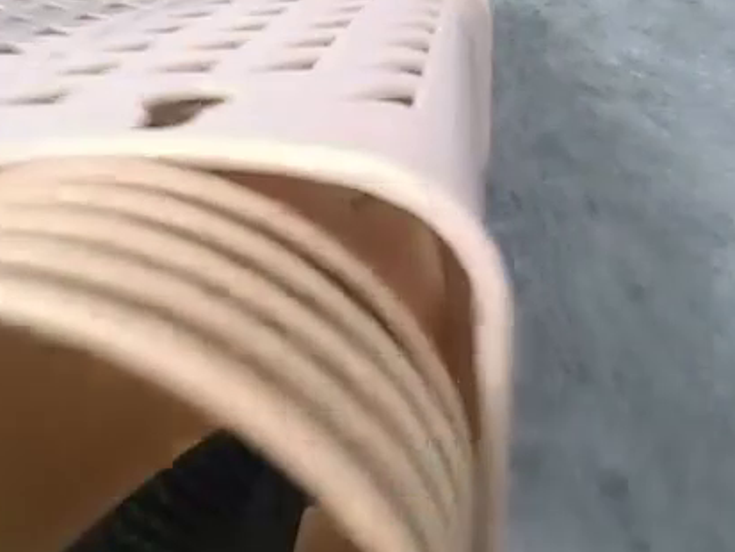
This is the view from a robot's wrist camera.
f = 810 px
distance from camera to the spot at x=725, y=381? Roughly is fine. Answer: 0.21m
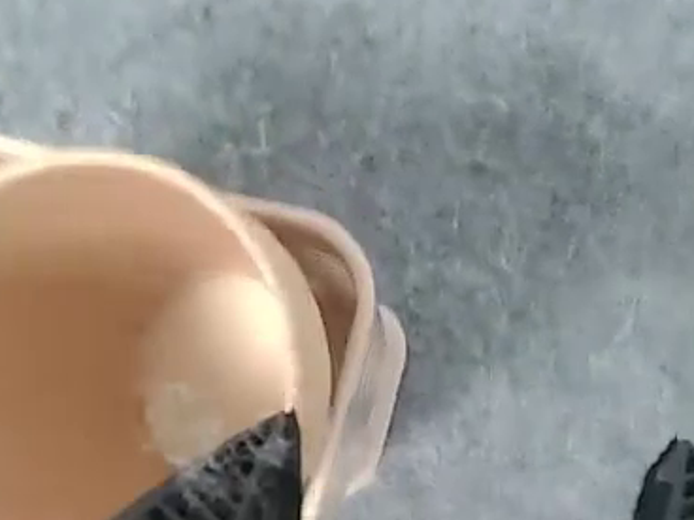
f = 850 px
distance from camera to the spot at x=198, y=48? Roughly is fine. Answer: 0.35m
